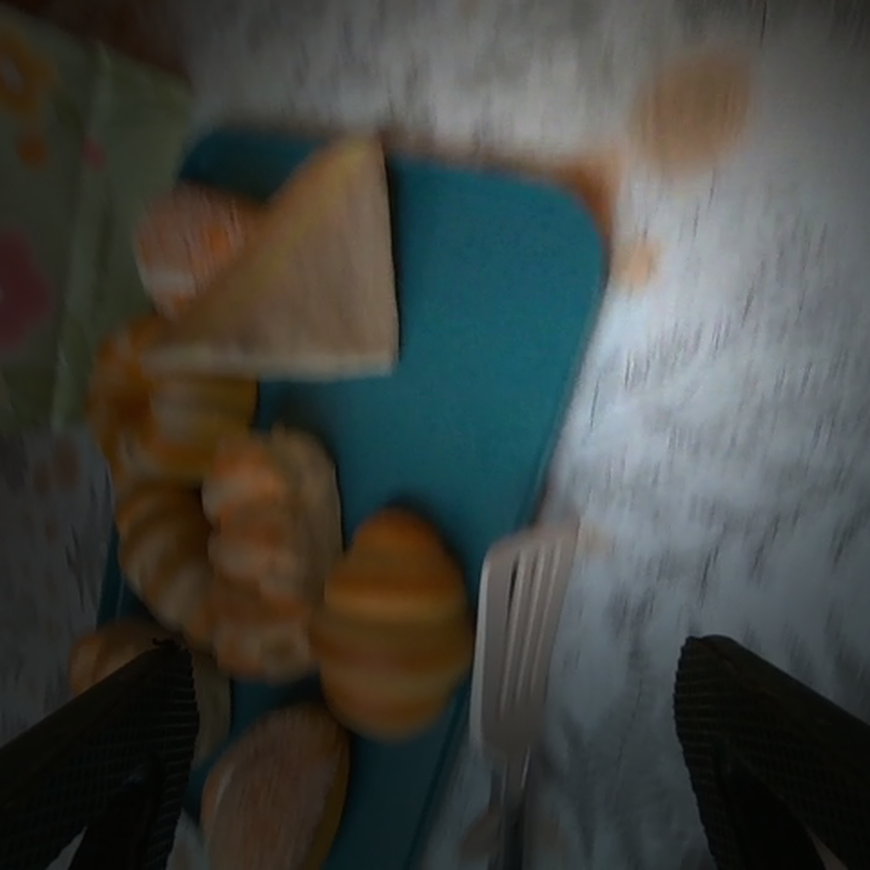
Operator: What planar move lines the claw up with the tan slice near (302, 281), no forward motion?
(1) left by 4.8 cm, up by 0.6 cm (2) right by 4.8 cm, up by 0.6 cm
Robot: (1) left by 4.8 cm, up by 0.6 cm
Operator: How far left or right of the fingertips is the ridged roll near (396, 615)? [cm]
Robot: Left by 1.3 cm.
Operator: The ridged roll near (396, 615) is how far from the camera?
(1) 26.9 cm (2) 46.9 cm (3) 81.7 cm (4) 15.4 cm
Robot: (1) 26.9 cm
